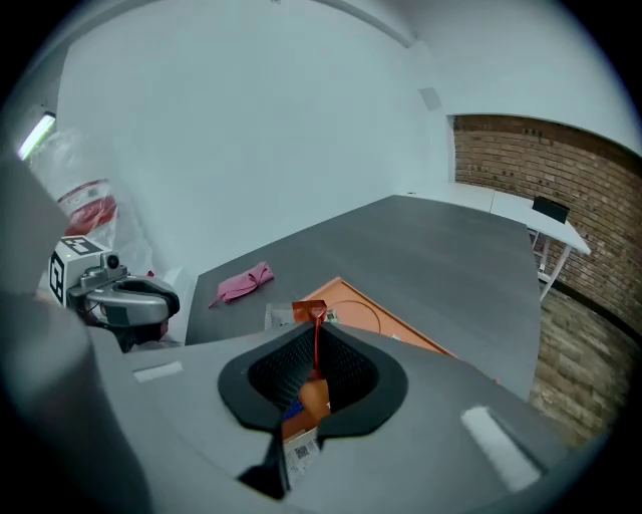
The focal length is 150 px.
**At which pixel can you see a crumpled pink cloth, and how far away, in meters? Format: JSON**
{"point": [242, 284], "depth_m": 0.377}

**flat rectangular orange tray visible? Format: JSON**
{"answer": true}

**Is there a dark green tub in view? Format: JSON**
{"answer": false}

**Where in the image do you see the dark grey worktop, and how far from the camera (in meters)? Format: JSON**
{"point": [441, 252], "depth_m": 0.349}

